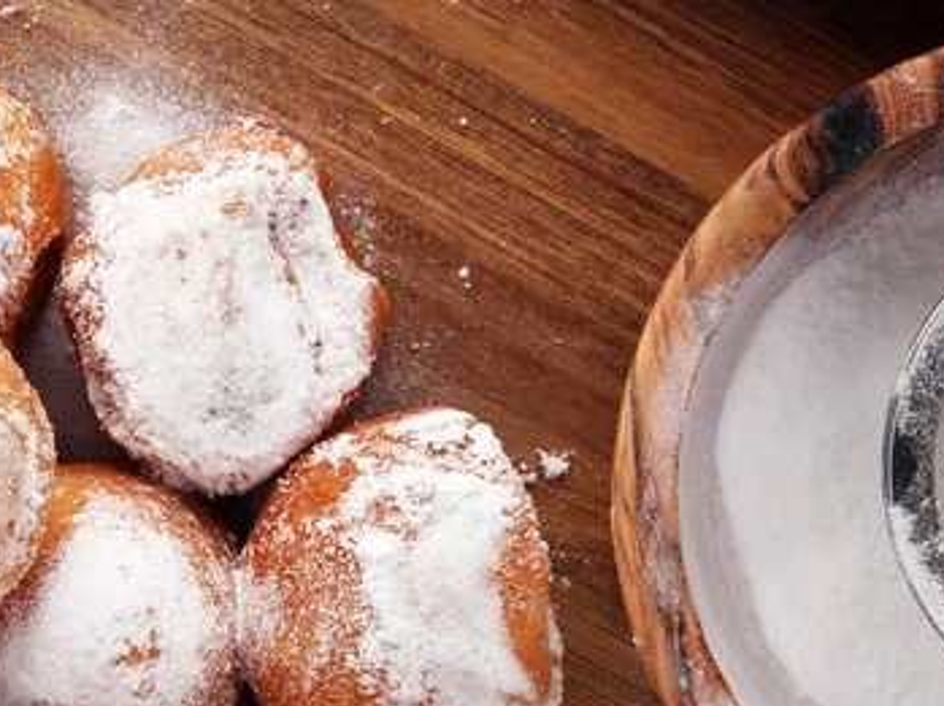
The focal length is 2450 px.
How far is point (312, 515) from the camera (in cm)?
46.0
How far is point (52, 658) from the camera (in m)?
0.454
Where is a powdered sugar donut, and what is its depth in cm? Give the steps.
Pixel: (220, 309)
Endpoints: (215, 493), (228, 128)
Span in the image = √((228 − 215)² + (493 − 128)²) = 365 px
Real span ≈ 7.0 cm
Distance from the camera = focal length × real span / span in the image = 2450 × 7.0 / 365 = 47.0 cm
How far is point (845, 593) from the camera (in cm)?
47.9
